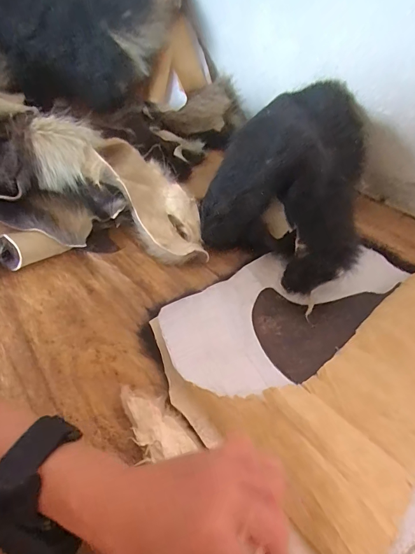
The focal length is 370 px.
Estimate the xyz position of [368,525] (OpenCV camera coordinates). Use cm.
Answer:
(10.9, 16.8, 25.0)

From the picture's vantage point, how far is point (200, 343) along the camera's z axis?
355mm

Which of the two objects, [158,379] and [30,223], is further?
[30,223]

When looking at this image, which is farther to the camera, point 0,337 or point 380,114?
point 380,114

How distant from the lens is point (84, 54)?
1.841 ft

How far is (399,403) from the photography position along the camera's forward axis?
319 millimetres

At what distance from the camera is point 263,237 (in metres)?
0.441

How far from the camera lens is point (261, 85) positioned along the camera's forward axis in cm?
63.1

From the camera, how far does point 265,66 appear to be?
24.35 inches

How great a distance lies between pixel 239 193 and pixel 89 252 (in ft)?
0.658

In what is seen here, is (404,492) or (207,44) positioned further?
(207,44)

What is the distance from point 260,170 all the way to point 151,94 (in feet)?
1.001

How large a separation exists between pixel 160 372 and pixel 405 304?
258mm

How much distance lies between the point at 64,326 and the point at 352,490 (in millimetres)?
299

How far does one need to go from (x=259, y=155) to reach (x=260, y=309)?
178mm

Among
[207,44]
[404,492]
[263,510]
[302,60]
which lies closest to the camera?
[263,510]

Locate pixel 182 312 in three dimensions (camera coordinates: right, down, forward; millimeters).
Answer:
(-25, 36, 371)

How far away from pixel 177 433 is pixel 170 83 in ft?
1.797

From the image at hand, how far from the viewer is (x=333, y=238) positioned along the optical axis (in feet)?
1.265

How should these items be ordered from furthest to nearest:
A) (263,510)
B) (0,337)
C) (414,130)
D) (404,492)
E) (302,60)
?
1. (302,60)
2. (414,130)
3. (0,337)
4. (404,492)
5. (263,510)

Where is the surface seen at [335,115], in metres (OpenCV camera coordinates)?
(0.165, -0.207, 0.475)

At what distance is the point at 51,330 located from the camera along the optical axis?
15.16 inches

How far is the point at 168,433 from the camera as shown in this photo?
1.011 feet
